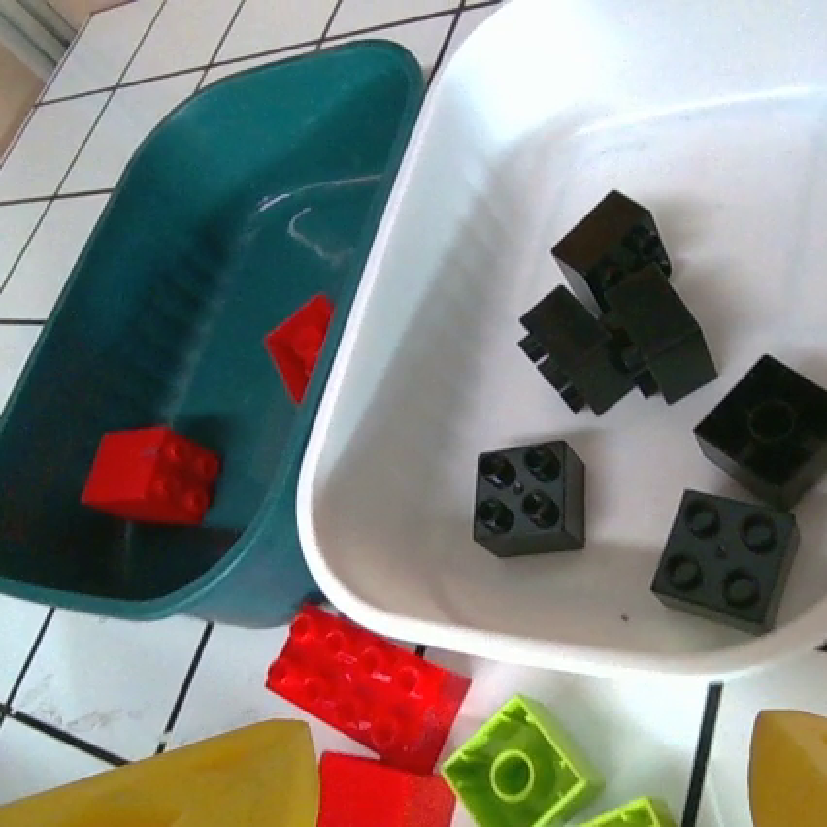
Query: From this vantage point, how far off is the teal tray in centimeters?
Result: 39.0
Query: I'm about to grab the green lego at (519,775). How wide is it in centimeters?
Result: 3.3
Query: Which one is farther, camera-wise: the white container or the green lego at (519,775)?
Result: white container
